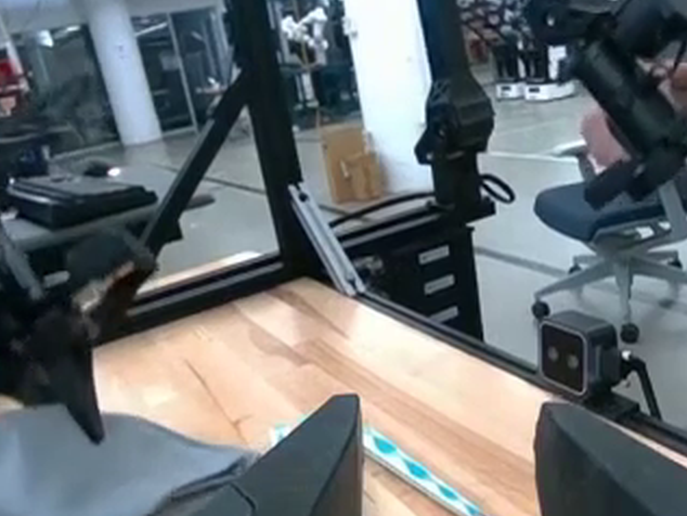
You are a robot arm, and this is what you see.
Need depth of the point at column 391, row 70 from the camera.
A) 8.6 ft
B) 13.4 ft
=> B
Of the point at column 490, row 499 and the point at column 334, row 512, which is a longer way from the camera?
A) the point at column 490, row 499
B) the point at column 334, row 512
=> A
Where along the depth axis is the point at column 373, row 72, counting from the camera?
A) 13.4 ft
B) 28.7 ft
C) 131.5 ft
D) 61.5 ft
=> A
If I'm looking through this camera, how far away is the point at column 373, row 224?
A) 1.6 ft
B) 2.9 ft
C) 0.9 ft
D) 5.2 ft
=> B
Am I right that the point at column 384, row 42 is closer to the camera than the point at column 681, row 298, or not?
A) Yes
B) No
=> B
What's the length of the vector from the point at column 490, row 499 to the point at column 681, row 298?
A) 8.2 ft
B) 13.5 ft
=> A
